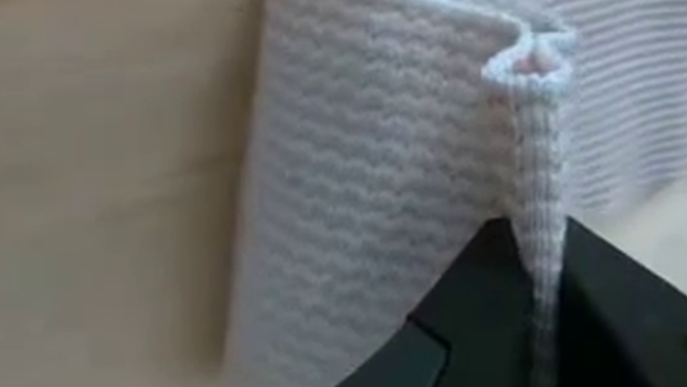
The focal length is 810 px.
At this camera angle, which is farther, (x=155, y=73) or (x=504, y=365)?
(x=155, y=73)

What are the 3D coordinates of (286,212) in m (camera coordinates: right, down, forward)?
(-0.008, 0.003, 0.129)

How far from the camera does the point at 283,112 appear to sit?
127mm

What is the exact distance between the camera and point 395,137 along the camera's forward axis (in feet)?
0.378

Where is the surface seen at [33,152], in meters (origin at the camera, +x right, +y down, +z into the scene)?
(-0.042, -0.006, 0.117)

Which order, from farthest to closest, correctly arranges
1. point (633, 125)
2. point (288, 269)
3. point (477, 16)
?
point (633, 125)
point (288, 269)
point (477, 16)

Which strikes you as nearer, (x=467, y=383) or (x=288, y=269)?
(x=467, y=383)

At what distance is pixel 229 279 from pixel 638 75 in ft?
0.418

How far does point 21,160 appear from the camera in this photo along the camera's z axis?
0.381 ft

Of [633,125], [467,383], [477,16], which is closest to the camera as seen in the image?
[467,383]

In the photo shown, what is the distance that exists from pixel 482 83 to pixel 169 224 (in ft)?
0.187

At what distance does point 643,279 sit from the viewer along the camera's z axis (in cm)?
8.1

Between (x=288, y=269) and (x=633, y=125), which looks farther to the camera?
(x=633, y=125)

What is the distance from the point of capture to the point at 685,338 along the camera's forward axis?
6.7cm

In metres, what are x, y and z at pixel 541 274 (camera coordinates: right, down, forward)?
(0.022, 0.009, 0.087)

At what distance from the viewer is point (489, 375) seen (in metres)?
0.063

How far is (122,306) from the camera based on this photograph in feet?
0.435

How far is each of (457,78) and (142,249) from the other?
0.057 meters

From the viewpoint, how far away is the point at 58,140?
118 millimetres

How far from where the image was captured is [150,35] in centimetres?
12.2

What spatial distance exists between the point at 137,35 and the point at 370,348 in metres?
0.058
